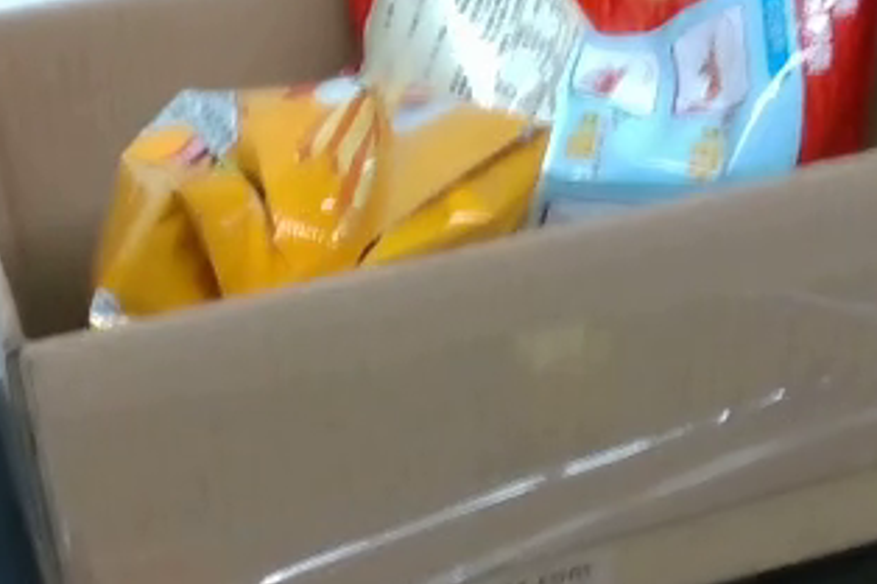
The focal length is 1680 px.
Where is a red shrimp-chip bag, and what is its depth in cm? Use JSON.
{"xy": [694, 68], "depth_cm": 54.2}
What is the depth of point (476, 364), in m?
0.451
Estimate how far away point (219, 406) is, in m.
0.434
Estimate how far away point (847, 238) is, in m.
0.468
